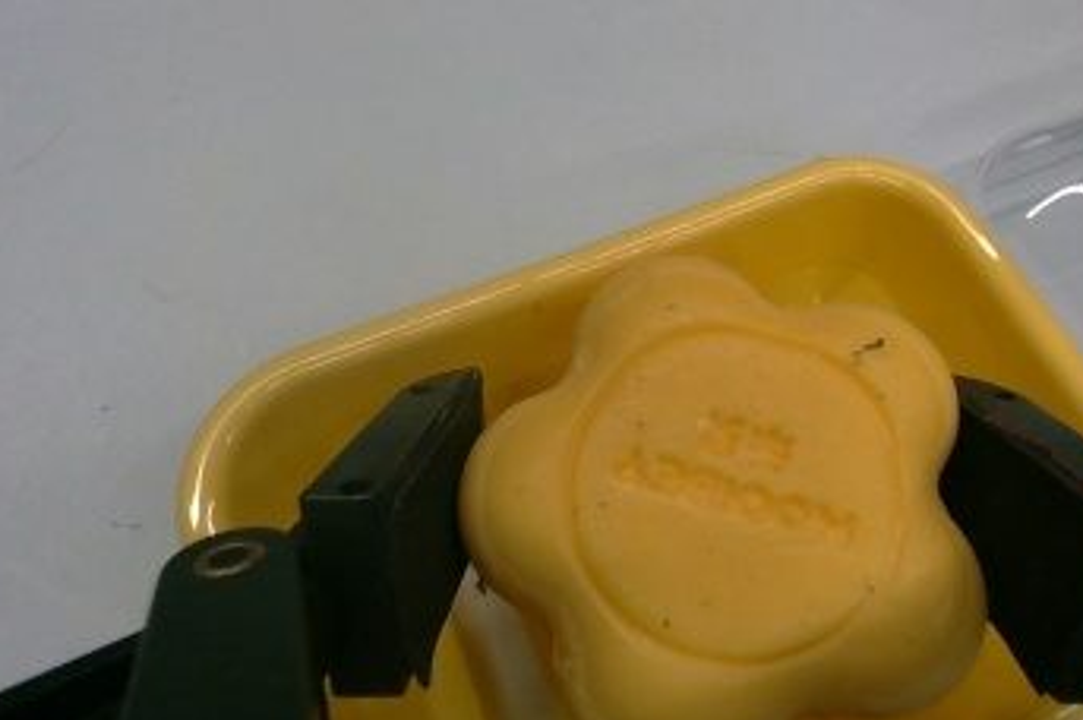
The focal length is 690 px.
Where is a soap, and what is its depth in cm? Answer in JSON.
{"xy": [712, 528], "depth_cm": 6.9}
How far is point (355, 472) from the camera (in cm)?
7.0
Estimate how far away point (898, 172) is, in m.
0.12
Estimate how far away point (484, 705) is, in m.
0.11
